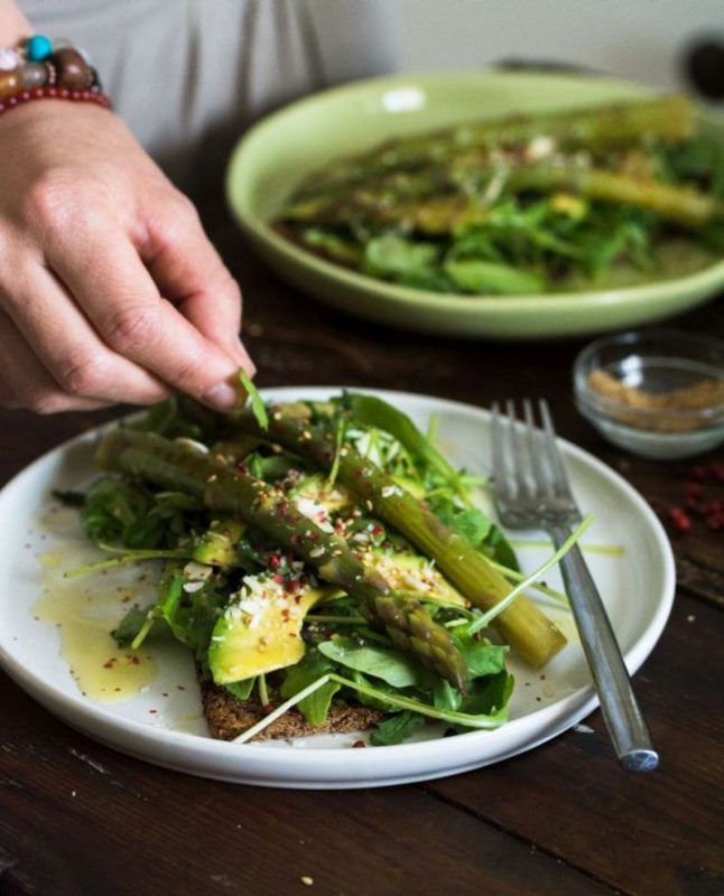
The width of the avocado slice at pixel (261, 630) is 3.0 cm.
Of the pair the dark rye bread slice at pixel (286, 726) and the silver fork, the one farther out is the silver fork.
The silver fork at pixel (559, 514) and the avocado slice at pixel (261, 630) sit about 16.7 cm from each other.
